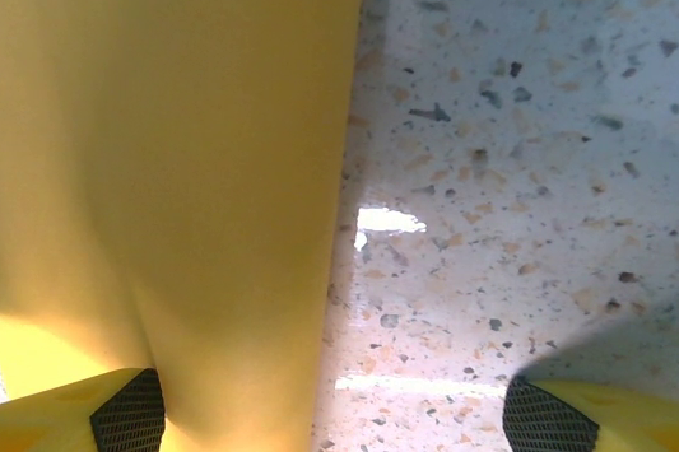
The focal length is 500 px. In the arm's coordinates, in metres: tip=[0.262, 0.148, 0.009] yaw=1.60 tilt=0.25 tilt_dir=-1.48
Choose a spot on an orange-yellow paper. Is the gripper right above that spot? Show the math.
Orange-yellow paper: pixel (138, 56)
Where the gripper would land: (347, 373)
Offset right in the image ≈ -0.030 m
Offset up in the image ≈ 0.060 m
Image right, in the arm's axes = (cos(yaw), sin(yaw)) = (cos(1.60), sin(1.60)) = (-0.029, 1.000)
Image up, in the arm's axes = (-sin(yaw), cos(yaw)) = (-1.000, -0.029)
Move = offset right * image right + offset up * image up = -0.030 * (-0.029, 1.000) + 0.060 * (-1.000, -0.029) = (-0.059, -0.032) m
Target = tip + move = (0.262, 0.148) + (-0.059, -0.032) = (0.203, 0.116) m
Length of the move = sqrt((-0.059)^2 + (-0.032)^2) = 0.067 m
Lined up (within 0.02 m)? 0.067 >= 0.02, so no
